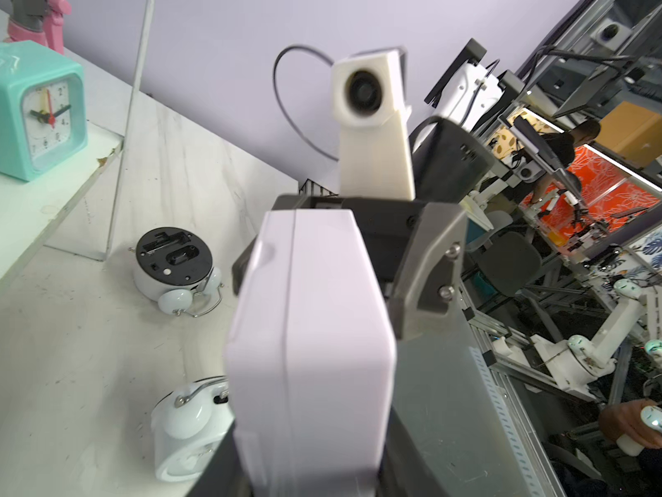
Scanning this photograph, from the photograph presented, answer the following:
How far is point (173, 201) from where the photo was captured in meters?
0.45

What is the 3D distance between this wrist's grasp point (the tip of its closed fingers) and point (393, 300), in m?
0.04

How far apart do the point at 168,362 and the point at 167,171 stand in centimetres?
32.5

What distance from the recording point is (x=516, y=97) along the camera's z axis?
0.39m

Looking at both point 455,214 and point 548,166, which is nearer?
point 455,214

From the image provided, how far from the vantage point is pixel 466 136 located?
0.705 feet

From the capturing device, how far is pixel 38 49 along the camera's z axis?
168 mm

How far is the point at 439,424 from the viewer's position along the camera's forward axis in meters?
0.49

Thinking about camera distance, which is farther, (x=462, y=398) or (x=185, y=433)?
(x=462, y=398)

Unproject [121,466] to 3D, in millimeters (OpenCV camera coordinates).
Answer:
(-182, 177, 237)

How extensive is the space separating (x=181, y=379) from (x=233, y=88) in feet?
1.91

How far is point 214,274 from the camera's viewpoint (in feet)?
1.20

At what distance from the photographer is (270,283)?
0.06 m

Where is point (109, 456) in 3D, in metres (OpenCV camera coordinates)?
(-0.192, 0.168, 0.236)

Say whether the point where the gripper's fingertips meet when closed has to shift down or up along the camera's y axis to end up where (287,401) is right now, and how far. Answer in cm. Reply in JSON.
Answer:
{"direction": "up", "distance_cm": 2.3}

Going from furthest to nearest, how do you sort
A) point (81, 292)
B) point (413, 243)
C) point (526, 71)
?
point (526, 71), point (81, 292), point (413, 243)

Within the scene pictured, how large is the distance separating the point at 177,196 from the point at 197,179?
6.9cm

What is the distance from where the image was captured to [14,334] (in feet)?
0.81

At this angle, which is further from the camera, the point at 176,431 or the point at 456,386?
the point at 456,386

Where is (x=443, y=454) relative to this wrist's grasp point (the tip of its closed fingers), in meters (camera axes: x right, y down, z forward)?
(0.180, 0.256, 0.356)

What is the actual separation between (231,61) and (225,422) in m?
0.65

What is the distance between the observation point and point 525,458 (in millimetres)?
569

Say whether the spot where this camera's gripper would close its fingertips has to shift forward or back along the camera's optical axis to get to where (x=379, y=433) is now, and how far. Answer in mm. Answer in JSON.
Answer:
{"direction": "back", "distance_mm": 39}

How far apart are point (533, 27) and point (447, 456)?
2.664 feet

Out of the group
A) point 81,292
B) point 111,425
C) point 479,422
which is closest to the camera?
point 111,425

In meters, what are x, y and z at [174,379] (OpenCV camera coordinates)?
(-0.172, 0.134, 0.301)

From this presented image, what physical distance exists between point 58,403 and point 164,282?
0.421 ft
